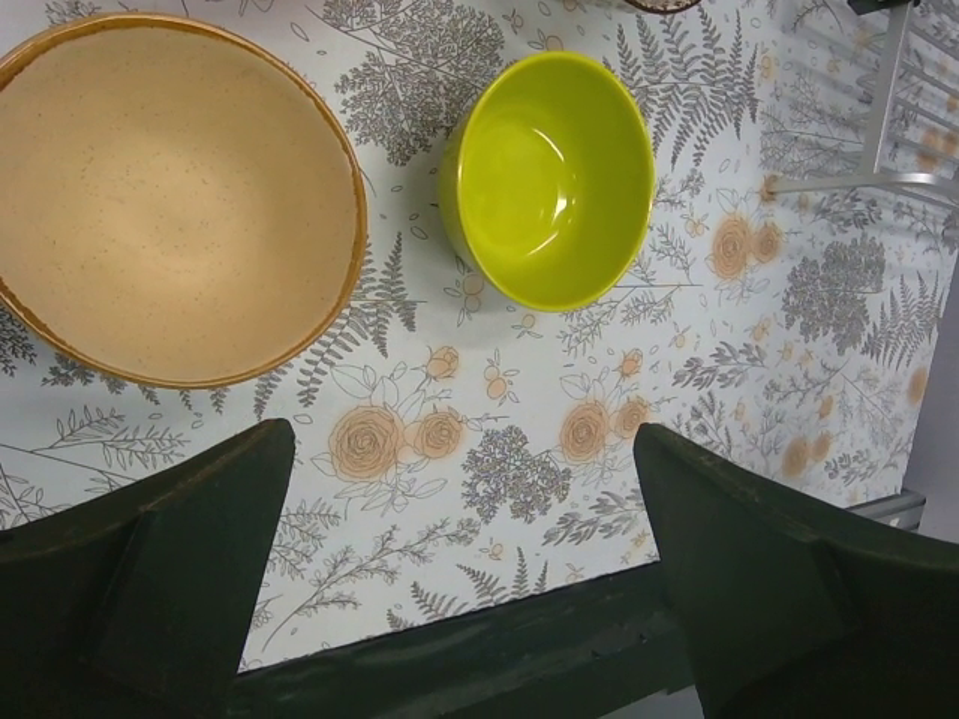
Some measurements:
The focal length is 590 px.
Input: The lime green bowl near (547, 176) sideways from the fingers: how far? Round it.
Output: right 4 centimetres
Input: How far left or right of the fingertips is the dish rack near (884, 134)? Round it.
Output: right 26 centimetres
Input: Which way to the beige bowl near (185, 202) from the tool tip, left or right?
Output: left
